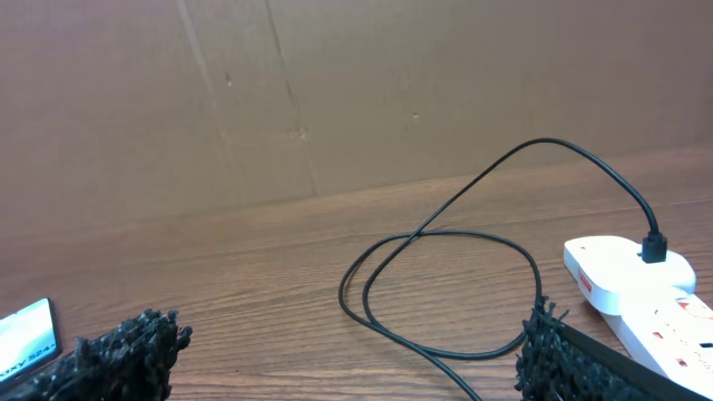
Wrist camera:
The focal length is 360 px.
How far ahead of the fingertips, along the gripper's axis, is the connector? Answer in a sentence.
The approach depth from the fingertips to the connector is about 6.2 in.
